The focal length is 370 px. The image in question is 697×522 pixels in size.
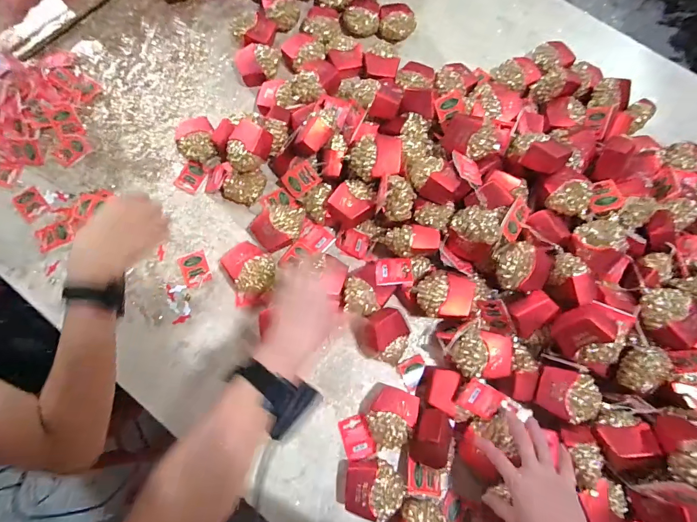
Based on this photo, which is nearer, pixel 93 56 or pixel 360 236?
pixel 360 236

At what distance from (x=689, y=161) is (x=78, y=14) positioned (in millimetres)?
1257

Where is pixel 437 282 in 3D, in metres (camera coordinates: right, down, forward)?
(0.138, 0.034, 0.571)

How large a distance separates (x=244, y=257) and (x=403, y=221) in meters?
0.26

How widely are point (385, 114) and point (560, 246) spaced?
376mm

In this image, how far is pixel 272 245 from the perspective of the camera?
62.1 centimetres

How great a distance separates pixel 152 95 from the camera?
723 millimetres

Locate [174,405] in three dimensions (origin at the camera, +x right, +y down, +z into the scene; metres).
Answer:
(-0.270, 0.225, 0.570)

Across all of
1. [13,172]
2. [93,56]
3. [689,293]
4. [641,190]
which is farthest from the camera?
[93,56]

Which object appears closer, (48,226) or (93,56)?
(48,226)

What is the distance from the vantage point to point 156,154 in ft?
2.26

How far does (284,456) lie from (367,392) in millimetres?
158

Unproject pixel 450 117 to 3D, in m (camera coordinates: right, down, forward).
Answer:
(0.178, -0.250, 0.639)

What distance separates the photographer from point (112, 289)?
0.45 metres

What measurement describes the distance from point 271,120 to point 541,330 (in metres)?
0.56

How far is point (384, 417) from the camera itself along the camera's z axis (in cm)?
54.3

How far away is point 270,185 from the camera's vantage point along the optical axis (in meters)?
0.68

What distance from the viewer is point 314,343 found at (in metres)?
0.59

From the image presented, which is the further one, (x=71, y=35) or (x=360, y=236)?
(x=71, y=35)

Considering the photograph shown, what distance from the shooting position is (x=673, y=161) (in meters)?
0.71

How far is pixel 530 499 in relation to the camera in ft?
1.42

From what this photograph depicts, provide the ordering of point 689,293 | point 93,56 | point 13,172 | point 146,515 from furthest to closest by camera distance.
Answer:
1. point 93,56
2. point 13,172
3. point 689,293
4. point 146,515

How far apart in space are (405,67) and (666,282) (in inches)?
23.32
